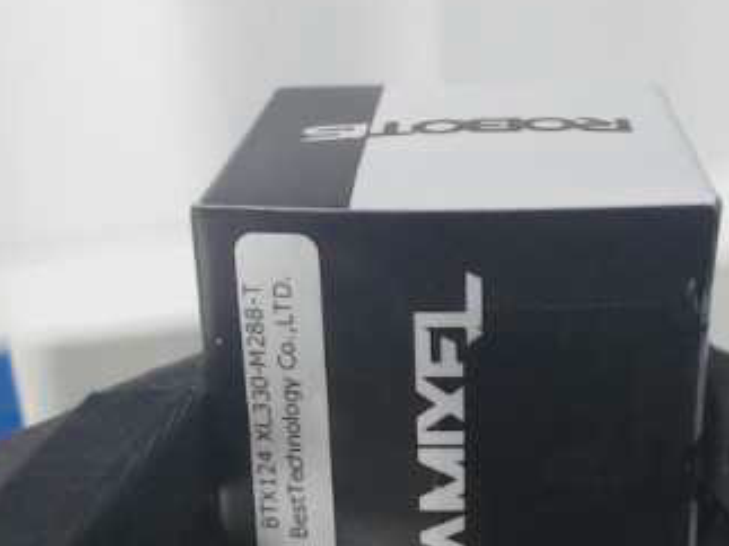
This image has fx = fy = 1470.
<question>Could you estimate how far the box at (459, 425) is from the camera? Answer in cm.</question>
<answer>13</answer>
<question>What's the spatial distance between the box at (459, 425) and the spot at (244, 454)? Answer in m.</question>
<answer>0.02</answer>
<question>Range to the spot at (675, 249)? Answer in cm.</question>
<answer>12</answer>
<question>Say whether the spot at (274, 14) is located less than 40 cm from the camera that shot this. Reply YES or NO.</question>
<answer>YES</answer>
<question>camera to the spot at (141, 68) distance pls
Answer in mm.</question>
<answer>255</answer>
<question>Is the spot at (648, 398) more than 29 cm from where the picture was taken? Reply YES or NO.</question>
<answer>NO</answer>
